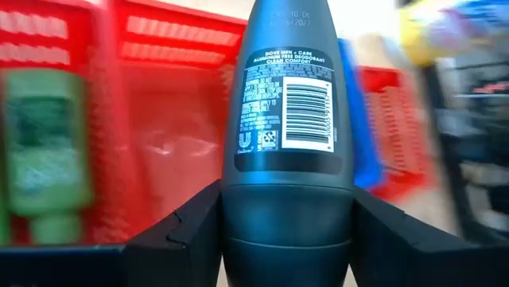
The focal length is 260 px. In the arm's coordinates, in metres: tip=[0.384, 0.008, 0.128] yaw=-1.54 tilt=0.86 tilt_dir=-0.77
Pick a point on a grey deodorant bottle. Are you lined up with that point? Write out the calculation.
Grey deodorant bottle: at (286, 143)
Going straight down, the gripper lands at: (158, 195)
Offset right in the image ~ -0.023 m (as if seen from straight overhead; perspective puts the point's pixel right of the landing spot)
Offset up in the image ~ 0.013 m
Image right, in the arm's axes = (cos(yaw), sin(yaw)) = (cos(-1.54), sin(-1.54)) = (0.031, -1.000)
Image up, in the arm's axes = (-sin(yaw), cos(yaw)) = (1.000, 0.031)
Move = offset right * image right + offset up * image up = -0.023 * (0.031, -1.000) + 0.013 * (1.000, 0.031) = (0.012, 0.023) m
New position = tip + move = (0.384, 0.008) + (0.012, 0.023) = (0.396, 0.031) m
Distance to move = sqrt(0.012**2 + 0.023**2) = 0.026 m
Lined up (within 0.02 m)? 0.026 >= 0.02, so no
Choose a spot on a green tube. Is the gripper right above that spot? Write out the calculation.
Green tube: at (44, 151)
Going straight down, the gripper lands at: (158, 195)
Offset right in the image ~ -0.081 m
Offset up in the image ~ 0.025 m
Image right, in the arm's axes = (cos(yaw), sin(yaw)) = (cos(-1.54), sin(-1.54)) = (0.031, -1.000)
Image up, in the arm's axes = (-sin(yaw), cos(yaw)) = (1.000, 0.031)
Move = offset right * image right + offset up * image up = -0.081 * (0.031, -1.000) + 0.025 * (1.000, 0.031) = (0.022, 0.082) m
New position = tip + move = (0.384, 0.008) + (0.022, 0.082) = (0.406, 0.090) m
Distance to move = sqrt(0.022**2 + 0.082**2) = 0.085 m
Lined up (within 0.02 m)? 0.085 >= 0.02, so no
